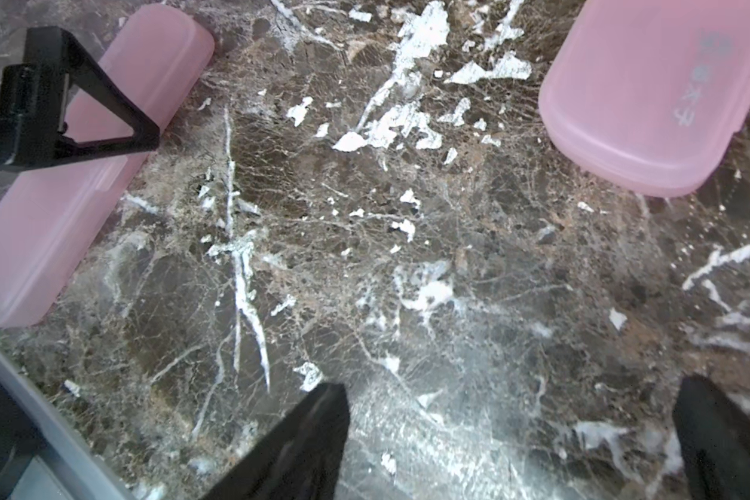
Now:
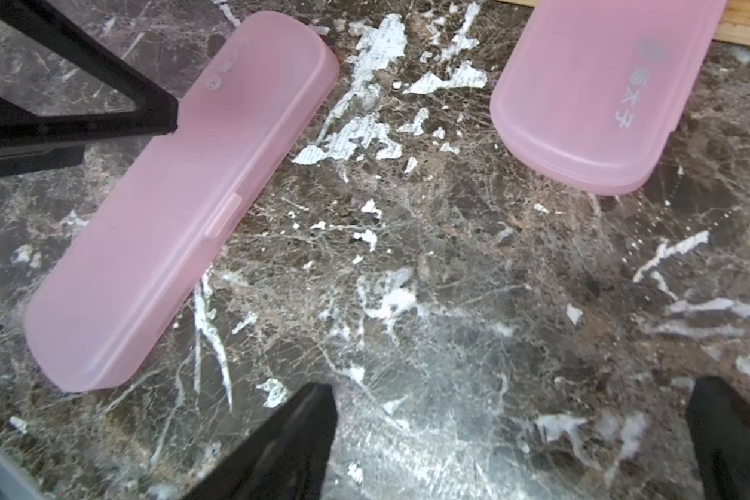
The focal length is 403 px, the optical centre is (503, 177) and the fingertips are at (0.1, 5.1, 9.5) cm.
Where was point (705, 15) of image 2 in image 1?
out of view
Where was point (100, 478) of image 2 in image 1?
[145, 446]
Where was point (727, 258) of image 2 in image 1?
out of view
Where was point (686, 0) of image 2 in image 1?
out of view
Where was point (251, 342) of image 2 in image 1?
[289, 325]
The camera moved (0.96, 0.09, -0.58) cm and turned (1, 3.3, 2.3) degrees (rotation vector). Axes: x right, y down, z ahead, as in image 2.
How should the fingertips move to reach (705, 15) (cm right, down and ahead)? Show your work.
Same point in image 1: out of view, so can't triangulate
Depth ~ 17.0 cm
Right of the camera ~ 8.5 cm
Down from the camera ~ -6.4 cm
Offset = (right, down, depth) - fingertips = (8.5, -6.4, 17.0) - (0.1, 5.1, 9.5) = (8.4, -11.5, 7.5) cm
Between the fingers? no
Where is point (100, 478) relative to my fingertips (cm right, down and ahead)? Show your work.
Same point in image 1: (145, 446)
Lens distortion: small
Without the rotation = (145, 446) rotated by (-1, -3.3, -2.3) degrees = (108, 487)
Parallax in y = 487 - 478 = 9 px, too small to triangulate
Depth ~ 20.2 cm
Right of the camera ~ -20.3 cm
Down from the camera ~ 14.2 cm
Offset = (right, down, depth) - fingertips = (-20.3, 14.2, 20.2) - (0.1, 5.1, 9.5) = (-20.4, 9.1, 10.7) cm
Between the fingers? no
